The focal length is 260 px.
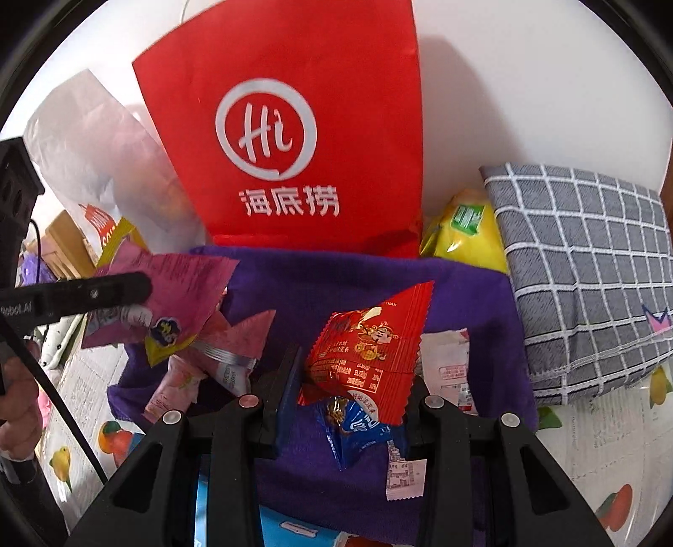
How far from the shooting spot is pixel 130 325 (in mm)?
116

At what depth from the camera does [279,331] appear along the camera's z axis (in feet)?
0.745

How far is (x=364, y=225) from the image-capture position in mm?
209

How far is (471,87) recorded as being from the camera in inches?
7.44

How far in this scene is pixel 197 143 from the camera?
16.9 centimetres

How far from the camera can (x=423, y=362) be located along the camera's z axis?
0.564 ft

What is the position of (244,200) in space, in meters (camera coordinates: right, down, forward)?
(-0.088, -0.078, 0.214)

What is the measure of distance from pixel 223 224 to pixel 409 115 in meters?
0.206

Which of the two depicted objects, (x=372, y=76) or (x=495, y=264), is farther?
(x=495, y=264)

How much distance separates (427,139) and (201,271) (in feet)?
0.872

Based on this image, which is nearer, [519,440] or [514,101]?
[519,440]

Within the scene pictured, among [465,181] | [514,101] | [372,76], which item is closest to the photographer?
[372,76]

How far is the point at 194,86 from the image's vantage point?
12.6 cm

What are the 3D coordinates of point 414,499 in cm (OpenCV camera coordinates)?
(4.8, 13.9, 12.2)

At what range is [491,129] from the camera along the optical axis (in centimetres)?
21.8

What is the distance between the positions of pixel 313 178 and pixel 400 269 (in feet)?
0.343

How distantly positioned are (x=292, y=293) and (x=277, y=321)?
33 mm
